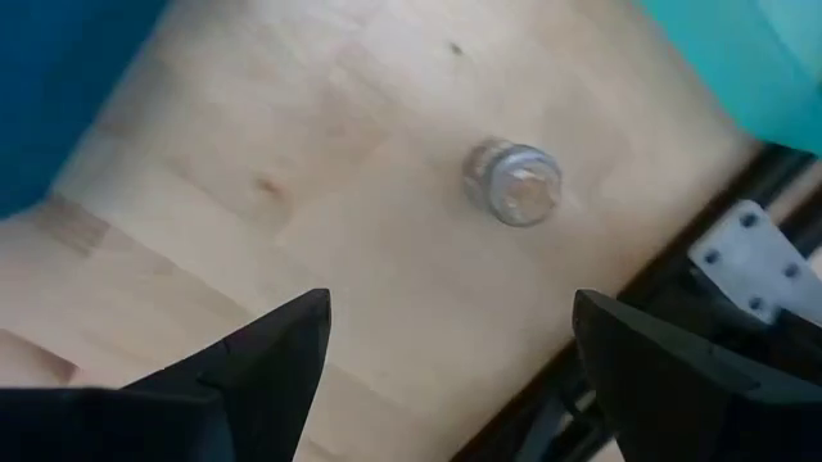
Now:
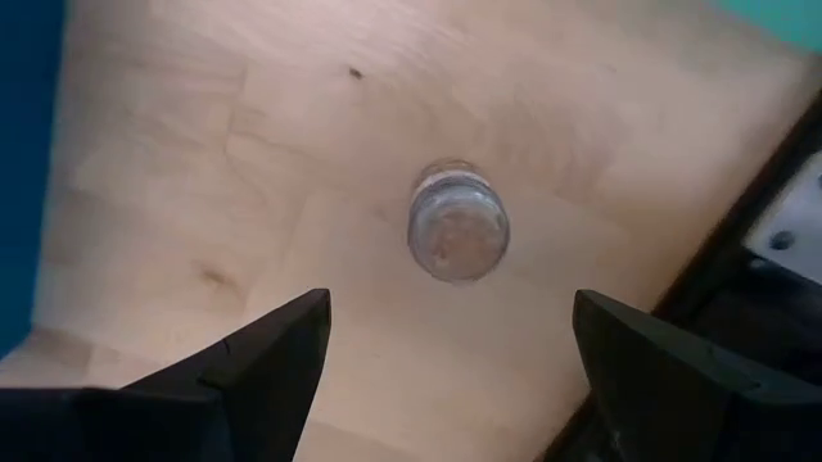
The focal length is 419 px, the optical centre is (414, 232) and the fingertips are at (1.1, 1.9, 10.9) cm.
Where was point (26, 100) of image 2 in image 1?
out of view
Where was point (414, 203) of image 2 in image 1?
[489, 159]
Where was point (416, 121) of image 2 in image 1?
[490, 101]
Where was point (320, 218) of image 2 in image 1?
[386, 158]
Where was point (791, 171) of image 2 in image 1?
[725, 210]
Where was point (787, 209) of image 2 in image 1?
[719, 235]
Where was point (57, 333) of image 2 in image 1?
[70, 204]
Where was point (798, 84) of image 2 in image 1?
[733, 153]
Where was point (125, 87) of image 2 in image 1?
out of view
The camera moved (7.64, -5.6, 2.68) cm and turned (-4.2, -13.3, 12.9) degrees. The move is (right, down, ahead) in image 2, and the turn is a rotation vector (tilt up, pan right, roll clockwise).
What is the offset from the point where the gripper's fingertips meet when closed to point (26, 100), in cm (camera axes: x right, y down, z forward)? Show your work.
Same point in image 1: out of view, so can't triangulate
Depth by eye ≈ 17.8 cm
Right of the camera ≈ -16.7 cm
Down from the camera ≈ -5.7 cm
From the fingertips = (right, down, depth) - fingertips = (-16.7, -5.7, 17.8) - (1.1, 1.9, 10.9) = (-17.8, -7.6, 6.9) cm
Would closing now pinch that exact spot? no
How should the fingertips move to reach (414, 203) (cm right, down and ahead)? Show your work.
Same point in image 1: (489, 159)
Lens distortion: small
Without the rotation = (489, 159) rotated by (4.2, 13.3, -12.9) degrees = (573, 93)
Disparity in x = 573 - 414 = 159 px
Pixels from centre = 573 - 414 = 159 px
Depth = (focal length × move right - pixels from centre × move ahead) / disparity = (419 × 7.64 - 159 × 2.68) / 159 = (3201.16 - 426.12) / 159 = 2775.04 / 159 = 17.5 cm
Right of the camera = (x - centre x) × depth / focal length = (414 - 414) × 17.5 / 419 = 0.0 cm
Down from the camera = (y - centre y) × depth / focal length = (203 - 232) × 17.5 / 419 = -1.2 cm
From the fingertips = (right, down, depth) - fingertips = (0.0, -1.2, 17.5) - (1.1, 1.9, 10.9) = (-1.1, -3.1, 6.6) cm
Would closing now pinch that exact spot? no
